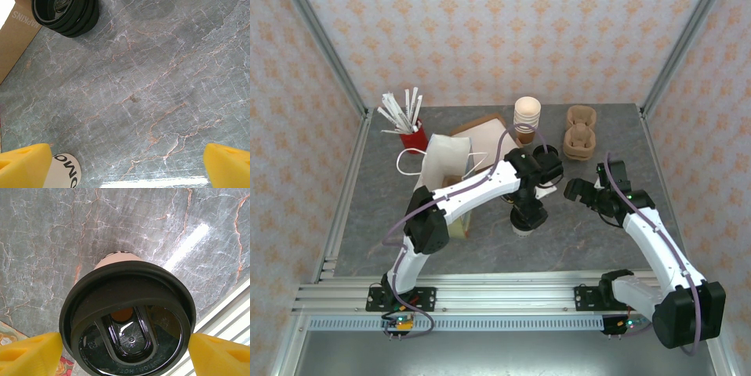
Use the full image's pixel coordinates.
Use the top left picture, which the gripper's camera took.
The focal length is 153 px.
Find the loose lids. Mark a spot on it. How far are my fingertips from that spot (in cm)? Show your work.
Where the fingertips would meet: at (127, 150), depth ≈ 9.3 cm
Loose lids: at (66, 14), depth ≈ 20.1 cm
Forward = object depth − fingertip depth = 20.1 − 9.3 = 10.8 cm
Right of the fingertips ≈ -8.0 cm
Down from the fingertips ≈ -14.0 cm
Distance = √(forward² + right² + down²) = √(10.8² + (-8.0)² + (-14.0)²) = 19.4 cm
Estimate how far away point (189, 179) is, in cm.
19.7
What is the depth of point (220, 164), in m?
0.078
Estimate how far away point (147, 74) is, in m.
0.222
